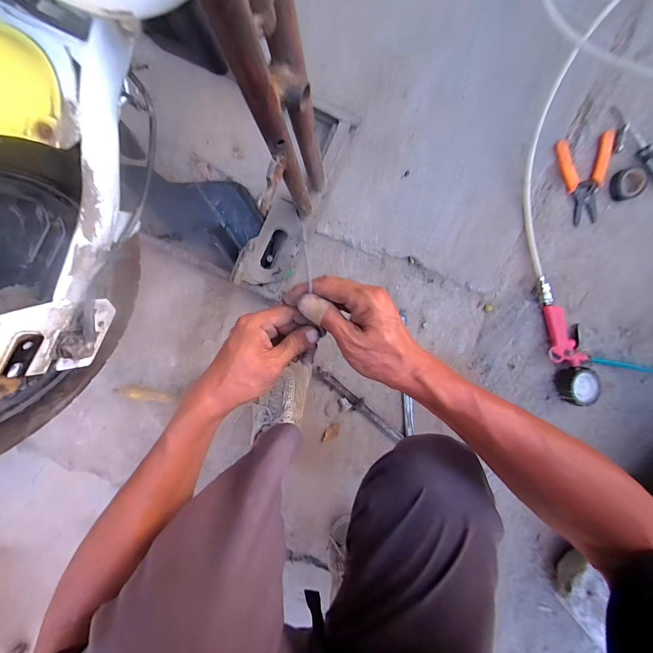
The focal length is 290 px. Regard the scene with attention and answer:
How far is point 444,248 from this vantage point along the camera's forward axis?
21.75 inches

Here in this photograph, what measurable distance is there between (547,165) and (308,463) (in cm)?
72.1

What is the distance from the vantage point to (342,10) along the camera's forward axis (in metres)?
0.507

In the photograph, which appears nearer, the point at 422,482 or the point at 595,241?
the point at 422,482

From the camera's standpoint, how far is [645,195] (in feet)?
1.726

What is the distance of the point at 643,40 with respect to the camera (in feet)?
1.665

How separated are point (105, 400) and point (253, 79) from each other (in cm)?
64.9

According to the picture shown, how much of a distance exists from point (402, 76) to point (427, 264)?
0.330 metres

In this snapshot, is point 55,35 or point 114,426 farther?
point 114,426

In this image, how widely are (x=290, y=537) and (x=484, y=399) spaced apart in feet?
1.857

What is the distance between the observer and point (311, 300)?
0.280 meters

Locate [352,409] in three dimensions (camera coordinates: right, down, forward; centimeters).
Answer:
(5.2, 16.8, 59.0)

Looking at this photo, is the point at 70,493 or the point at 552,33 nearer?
the point at 552,33

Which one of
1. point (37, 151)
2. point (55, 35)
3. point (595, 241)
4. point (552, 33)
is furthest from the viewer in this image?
point (595, 241)

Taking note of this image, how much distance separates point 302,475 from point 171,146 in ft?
2.264

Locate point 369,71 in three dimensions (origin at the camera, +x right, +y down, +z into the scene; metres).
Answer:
(0.075, -0.448, 0.514)

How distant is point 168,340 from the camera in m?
0.580

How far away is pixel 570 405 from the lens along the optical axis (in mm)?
589

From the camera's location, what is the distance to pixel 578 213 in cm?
54.3

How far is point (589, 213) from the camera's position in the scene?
1.785 ft

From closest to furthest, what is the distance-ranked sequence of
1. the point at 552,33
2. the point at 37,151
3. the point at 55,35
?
the point at 55,35, the point at 37,151, the point at 552,33

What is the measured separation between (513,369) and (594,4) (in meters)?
0.619

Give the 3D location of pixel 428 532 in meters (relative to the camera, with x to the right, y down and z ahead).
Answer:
(0.104, 0.208, 0.296)
